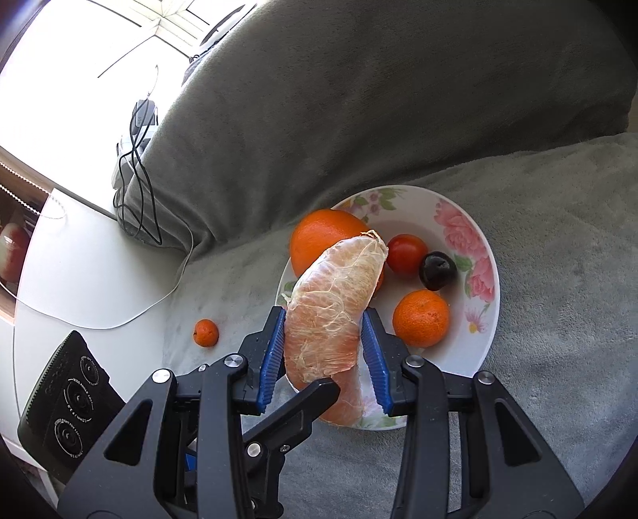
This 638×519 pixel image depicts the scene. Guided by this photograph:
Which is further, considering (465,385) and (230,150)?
(230,150)

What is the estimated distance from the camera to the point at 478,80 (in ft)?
0.388

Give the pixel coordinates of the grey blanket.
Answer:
(558, 319)

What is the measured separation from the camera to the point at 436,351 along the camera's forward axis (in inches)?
5.33

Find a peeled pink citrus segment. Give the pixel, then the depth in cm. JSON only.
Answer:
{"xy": [323, 319], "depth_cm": 11.6}

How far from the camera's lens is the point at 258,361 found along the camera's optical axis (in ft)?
0.266

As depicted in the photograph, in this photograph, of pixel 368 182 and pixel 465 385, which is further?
pixel 368 182

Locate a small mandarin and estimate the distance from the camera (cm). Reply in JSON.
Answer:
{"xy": [206, 332], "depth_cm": 30.4}

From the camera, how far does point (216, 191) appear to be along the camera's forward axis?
292mm

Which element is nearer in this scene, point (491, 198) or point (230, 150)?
point (491, 198)

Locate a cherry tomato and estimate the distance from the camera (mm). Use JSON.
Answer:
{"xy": [407, 254], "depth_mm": 157}

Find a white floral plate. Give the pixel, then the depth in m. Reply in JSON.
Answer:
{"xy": [491, 280], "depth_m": 0.114}

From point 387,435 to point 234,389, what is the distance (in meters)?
0.137

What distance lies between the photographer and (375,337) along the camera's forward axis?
0.095 m

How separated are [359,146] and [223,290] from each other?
26.8 cm

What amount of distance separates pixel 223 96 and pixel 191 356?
38.4cm

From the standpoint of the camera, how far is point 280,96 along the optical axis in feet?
0.545

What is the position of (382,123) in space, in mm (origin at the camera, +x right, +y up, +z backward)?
(51, 107, -181)

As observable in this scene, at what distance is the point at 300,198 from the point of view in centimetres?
29.1

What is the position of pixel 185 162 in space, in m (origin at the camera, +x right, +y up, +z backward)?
(-0.158, 0.105, -0.242)

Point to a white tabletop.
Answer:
(80,260)

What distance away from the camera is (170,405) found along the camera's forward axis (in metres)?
0.055

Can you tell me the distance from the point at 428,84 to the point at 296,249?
0.158 meters
